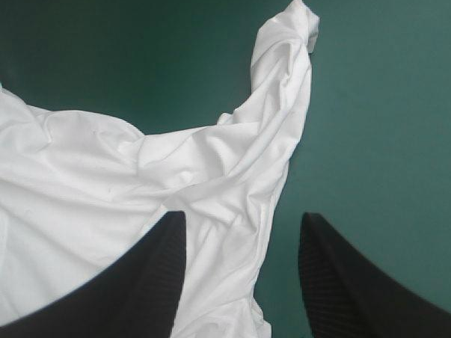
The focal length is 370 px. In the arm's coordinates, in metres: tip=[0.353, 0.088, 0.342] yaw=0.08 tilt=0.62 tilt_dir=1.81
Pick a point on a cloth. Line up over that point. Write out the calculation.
Cloth: at (88, 182)
Spot straight below the gripper: (265, 237)
Error right in the picture ≈ -0.189 m
Error up in the picture ≈ 0.052 m
Picture right, in the arm's axes = (cos(yaw), sin(yaw)) = (cos(0.08), sin(0.08)) = (0.997, 0.080)
Picture up, in the arm's axes = (-sin(yaw), cos(yaw)) = (-0.080, 0.997)
Move = error right × picture right + error up × picture up = -0.189 × (0.997, 0.080) + 0.052 × (-0.080, 0.997) = (-0.193, 0.037) m
New position = tip + move = (0.353, 0.088) + (-0.193, 0.037) = (0.160, 0.125) m
Length of the move = √((-0.193)² + 0.037²) = 0.197 m
Lined up to begin with (within 0.02 m)? 0.197 ≥ 0.02, so no
